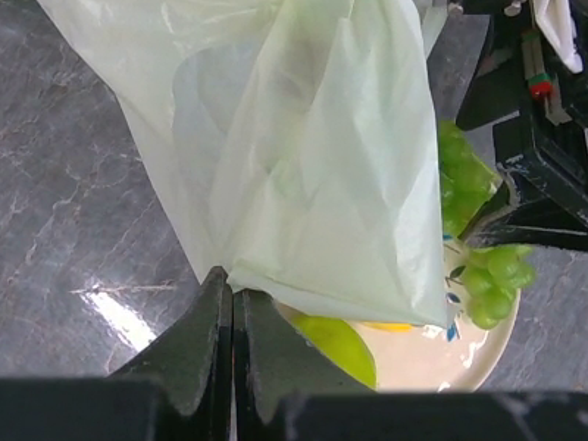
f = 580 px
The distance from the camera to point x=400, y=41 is 12.4 cm.
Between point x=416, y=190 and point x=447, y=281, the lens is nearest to point x=416, y=190.
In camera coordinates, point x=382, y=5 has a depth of 12.5 cm.
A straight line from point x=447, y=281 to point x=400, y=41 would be 30.1 cm long.
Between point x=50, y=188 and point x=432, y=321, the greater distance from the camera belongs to point x=50, y=188.
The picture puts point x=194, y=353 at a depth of 8.9 cm.
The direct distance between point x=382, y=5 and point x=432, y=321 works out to 6.7 cm.
